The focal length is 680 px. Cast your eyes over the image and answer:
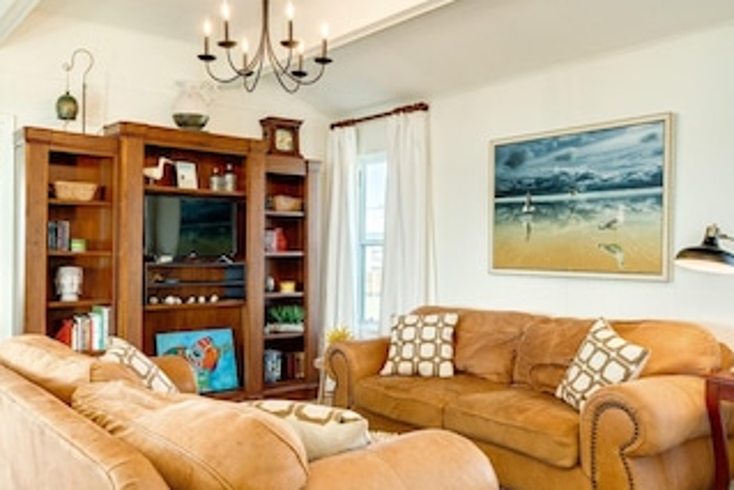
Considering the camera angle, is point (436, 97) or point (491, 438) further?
point (436, 97)

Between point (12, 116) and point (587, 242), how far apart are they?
3.66 meters

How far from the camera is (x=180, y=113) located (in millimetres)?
4692

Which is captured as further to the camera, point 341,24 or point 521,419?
point 341,24

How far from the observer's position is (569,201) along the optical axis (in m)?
4.07

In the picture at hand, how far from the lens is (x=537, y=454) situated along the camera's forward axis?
302 centimetres

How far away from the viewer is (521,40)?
3.98 metres

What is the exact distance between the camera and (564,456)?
2.90 metres

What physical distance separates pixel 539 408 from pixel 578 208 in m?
1.36

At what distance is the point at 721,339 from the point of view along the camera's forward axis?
3.43 meters

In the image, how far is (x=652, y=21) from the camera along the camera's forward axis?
11.6 feet

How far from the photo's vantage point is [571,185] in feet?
13.3

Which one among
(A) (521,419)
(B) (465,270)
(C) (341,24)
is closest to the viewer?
(A) (521,419)

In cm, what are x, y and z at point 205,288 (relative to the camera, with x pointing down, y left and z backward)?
(32, 118, -498)

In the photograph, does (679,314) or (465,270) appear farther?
(465,270)

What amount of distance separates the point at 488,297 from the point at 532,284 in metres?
0.37

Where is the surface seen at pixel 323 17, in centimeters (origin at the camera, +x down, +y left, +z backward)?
(-135, 26, -405)

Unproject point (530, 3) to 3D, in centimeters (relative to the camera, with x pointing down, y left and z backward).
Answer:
(-129, -87, -363)

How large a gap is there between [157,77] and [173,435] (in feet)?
12.7

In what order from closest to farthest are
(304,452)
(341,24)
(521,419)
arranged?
1. (304,452)
2. (521,419)
3. (341,24)

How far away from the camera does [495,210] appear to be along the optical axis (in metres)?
4.50

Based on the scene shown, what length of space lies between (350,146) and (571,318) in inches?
96.9

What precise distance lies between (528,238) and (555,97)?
88 centimetres
